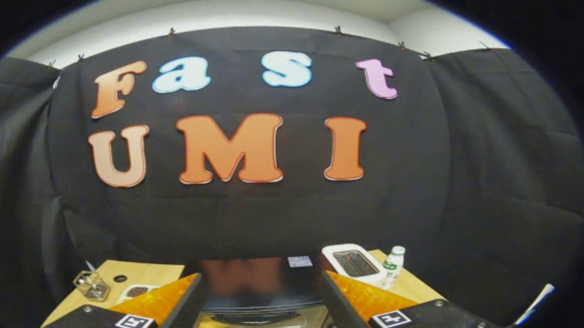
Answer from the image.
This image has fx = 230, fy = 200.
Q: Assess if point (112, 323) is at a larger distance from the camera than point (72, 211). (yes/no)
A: no
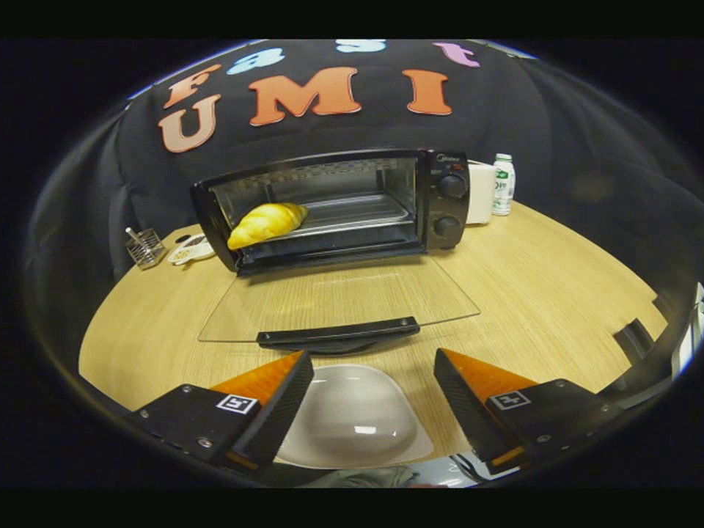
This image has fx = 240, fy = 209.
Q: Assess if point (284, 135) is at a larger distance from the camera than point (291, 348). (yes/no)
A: yes
